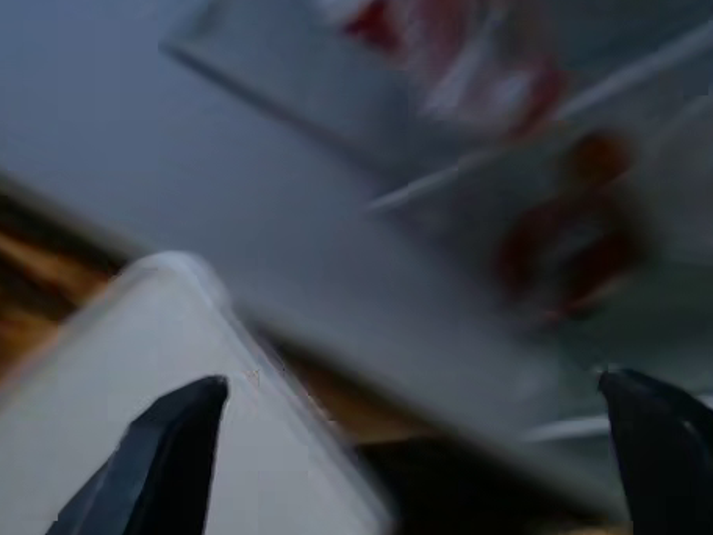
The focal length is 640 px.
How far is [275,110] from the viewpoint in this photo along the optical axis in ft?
1.33

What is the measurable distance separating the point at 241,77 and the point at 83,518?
0.35 m

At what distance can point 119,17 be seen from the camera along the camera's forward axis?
1.158 ft

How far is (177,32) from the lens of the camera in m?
0.37

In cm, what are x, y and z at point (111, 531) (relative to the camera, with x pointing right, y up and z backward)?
(-2.7, -3.0, -7.0)

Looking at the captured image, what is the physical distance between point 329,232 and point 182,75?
0.424 ft

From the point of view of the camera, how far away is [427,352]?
17.92 inches

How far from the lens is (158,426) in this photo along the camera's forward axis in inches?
3.33

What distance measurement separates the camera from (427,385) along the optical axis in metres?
0.45

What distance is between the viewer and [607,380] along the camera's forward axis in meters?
0.11

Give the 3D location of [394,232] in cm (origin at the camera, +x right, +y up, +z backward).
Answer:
(2.7, 2.5, -45.1)

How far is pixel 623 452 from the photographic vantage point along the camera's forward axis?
10.2cm

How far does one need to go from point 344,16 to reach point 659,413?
25.0 centimetres

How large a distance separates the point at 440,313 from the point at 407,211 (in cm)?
7.9

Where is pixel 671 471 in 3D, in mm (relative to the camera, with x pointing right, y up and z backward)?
(43, -28, -85)

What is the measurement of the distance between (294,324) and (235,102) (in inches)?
5.51

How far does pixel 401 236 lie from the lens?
0.45 meters
